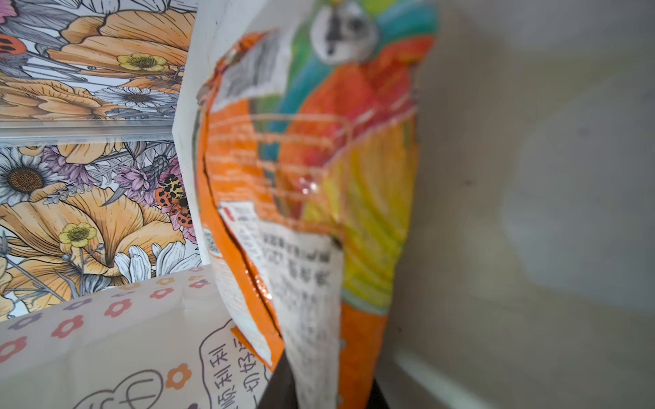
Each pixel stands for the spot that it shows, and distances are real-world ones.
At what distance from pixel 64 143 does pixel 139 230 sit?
0.798ft

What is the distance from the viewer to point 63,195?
551 mm

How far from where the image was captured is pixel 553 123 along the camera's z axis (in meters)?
0.036

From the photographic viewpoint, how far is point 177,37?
0.279 m

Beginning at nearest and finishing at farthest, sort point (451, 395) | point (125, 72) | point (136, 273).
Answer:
point (451, 395) < point (125, 72) < point (136, 273)

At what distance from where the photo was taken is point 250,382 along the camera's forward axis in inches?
2.75

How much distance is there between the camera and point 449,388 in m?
0.062

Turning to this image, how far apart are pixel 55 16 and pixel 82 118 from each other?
40.8 centimetres

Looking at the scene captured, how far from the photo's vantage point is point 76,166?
559 mm

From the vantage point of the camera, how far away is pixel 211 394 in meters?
0.118

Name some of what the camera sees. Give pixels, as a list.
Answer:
- orange snack packet (311, 177)

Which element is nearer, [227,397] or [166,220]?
[227,397]

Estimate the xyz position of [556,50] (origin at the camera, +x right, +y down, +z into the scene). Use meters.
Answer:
(0.035, -0.023, 0.034)

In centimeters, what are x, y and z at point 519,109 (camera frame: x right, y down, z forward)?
(3.3, -1.7, 3.9)

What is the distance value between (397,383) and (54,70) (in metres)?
0.511

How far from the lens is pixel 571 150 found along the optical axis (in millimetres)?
35

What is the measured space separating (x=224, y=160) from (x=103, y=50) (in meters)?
0.381

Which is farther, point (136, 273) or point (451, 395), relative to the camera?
point (136, 273)
